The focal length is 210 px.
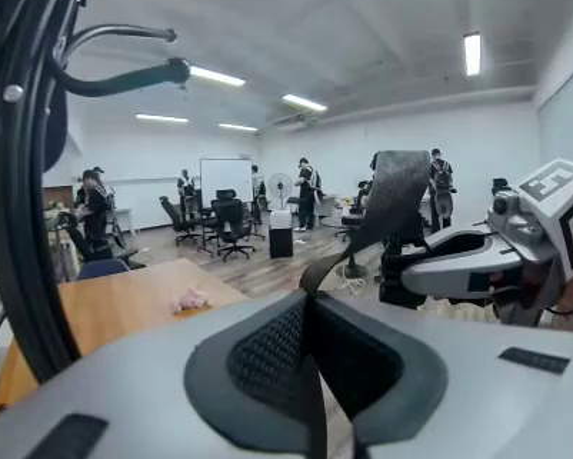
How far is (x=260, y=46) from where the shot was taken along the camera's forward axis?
8.875ft

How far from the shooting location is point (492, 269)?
12.7 cm

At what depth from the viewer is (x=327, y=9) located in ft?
6.40

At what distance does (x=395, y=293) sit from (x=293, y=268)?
9.975 feet

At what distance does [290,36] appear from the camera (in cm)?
252.1

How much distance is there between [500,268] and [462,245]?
0.06m

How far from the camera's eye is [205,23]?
2.03 metres

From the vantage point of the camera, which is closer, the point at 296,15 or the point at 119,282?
the point at 119,282

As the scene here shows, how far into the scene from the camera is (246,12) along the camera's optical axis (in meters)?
1.94

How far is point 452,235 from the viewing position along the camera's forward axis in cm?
18.5

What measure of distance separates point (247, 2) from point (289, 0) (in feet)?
1.78

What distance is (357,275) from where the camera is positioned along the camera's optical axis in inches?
107.45

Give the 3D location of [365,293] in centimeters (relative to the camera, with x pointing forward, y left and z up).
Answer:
(232.7, -85.7, -74.1)

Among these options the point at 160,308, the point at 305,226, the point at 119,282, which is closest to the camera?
the point at 160,308

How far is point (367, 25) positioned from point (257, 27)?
1721mm

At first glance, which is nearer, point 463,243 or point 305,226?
point 463,243

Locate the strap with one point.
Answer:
[386,203]

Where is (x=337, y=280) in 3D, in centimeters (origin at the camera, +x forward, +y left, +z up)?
(266.0, -62.7, -65.3)
